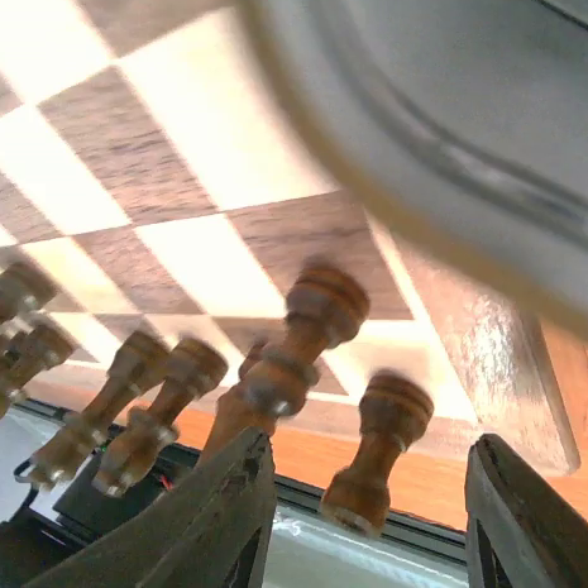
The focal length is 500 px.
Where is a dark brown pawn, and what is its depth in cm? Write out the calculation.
Position in the image: (396, 410)
Edge pixels: (345, 527), (407, 381)
Span in pixels = √((407 − 345)² + (527 − 381)²) = 159 px
Real span ≈ 3.2 cm
Distance = focal length × real span ÷ span in pixels = 500 × 3.2 ÷ 159 = 10.1 cm
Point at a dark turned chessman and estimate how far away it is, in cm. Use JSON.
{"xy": [137, 367], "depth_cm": 15.2}
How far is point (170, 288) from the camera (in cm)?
12.7
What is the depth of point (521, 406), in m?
0.101
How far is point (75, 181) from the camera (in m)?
0.109
